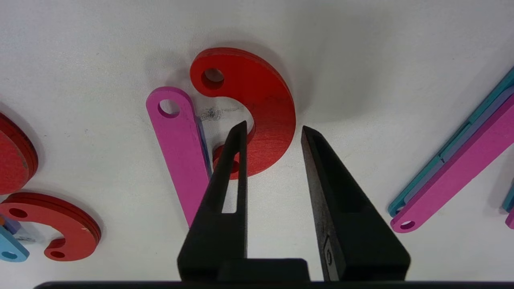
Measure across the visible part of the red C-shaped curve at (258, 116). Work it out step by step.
True span ~ 6.2 cm
Edge pixels: (217, 48), (282, 155)
Span in the image = sqrt((282 - 217)**2 + (155 - 48)**2) = 125 px
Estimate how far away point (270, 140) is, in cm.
13.1
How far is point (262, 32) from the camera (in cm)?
10.6
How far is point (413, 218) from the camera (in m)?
0.166
